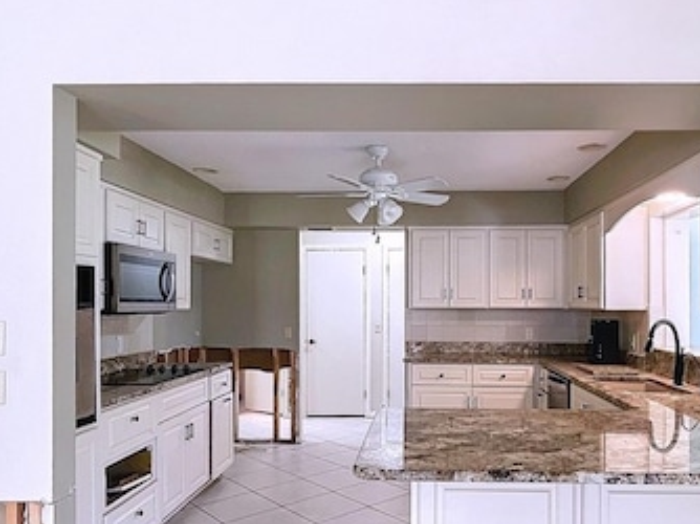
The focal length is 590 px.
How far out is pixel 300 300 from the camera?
6.34m

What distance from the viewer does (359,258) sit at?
24.1ft

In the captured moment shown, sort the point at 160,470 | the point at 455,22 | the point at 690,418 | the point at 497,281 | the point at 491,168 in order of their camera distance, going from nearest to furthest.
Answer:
the point at 455,22 → the point at 690,418 → the point at 160,470 → the point at 491,168 → the point at 497,281

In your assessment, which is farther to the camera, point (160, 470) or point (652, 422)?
point (160, 470)

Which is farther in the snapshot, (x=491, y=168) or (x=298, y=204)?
(x=298, y=204)

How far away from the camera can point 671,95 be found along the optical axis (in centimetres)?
196

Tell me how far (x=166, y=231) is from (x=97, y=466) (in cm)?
203

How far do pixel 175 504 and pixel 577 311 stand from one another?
3.70 metres

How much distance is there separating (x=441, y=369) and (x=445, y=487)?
3.28 m

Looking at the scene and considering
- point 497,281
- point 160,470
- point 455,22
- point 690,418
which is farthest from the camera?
point 497,281

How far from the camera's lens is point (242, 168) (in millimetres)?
4752

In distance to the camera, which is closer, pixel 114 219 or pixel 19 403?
pixel 19 403

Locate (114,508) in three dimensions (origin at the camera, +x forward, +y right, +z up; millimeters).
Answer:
(3054, -1140, -1225)

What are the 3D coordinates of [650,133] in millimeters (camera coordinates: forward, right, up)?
(3292, 1761, 748)

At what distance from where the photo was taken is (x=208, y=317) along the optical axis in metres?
6.37

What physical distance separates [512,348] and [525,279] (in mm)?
685

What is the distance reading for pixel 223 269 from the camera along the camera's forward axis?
6.42 metres

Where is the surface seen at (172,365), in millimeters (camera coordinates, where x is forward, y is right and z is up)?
(4730, -1319, -808)

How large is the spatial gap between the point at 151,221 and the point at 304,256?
121 inches

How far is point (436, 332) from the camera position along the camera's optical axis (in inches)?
221

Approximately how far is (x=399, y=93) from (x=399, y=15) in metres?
0.24

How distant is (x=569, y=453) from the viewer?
5.81 feet

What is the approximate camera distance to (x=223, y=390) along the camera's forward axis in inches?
184
